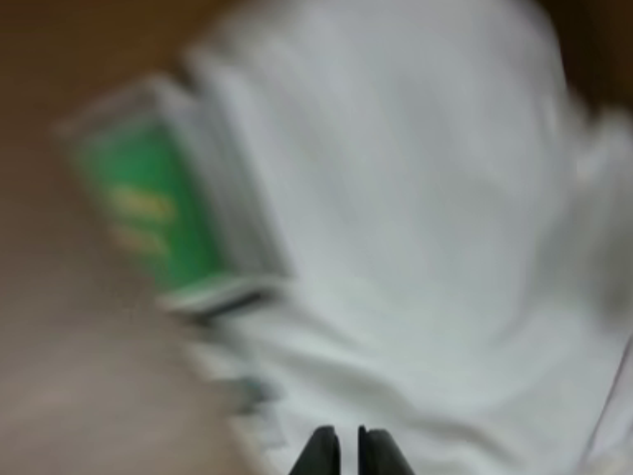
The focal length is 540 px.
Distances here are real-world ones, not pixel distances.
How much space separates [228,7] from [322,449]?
15.9cm

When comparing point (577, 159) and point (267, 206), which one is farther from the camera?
point (267, 206)

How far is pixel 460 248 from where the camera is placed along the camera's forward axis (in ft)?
0.558

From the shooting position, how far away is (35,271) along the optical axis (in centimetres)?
22.0

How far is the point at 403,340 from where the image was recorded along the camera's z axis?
176 mm

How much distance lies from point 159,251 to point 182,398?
5.7 cm

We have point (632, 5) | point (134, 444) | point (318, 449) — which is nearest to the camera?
point (318, 449)

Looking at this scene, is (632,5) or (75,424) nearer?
(632,5)

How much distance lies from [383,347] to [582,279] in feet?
0.222

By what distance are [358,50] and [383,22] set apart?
11 mm

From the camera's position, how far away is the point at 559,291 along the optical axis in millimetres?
163

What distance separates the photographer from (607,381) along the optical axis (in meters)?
0.161

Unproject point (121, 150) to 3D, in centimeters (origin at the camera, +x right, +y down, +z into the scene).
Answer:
(-7.0, -3.1, 20.1)

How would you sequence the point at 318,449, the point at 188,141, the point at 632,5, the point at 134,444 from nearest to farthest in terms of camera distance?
the point at 318,449 → the point at 632,5 → the point at 188,141 → the point at 134,444

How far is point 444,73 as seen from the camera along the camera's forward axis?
0.165m

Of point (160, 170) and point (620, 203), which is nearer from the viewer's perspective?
point (620, 203)

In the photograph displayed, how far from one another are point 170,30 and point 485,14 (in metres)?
0.109

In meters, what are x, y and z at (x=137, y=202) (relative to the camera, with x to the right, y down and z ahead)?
(-0.064, -0.013, 0.199)

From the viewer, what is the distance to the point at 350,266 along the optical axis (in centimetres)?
17.8

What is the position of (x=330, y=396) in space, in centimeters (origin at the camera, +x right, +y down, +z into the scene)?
(0.5, 5.5, 18.4)

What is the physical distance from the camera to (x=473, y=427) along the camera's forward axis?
0.171 m

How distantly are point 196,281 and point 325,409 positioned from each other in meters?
0.064

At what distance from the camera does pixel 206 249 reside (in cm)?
19.1
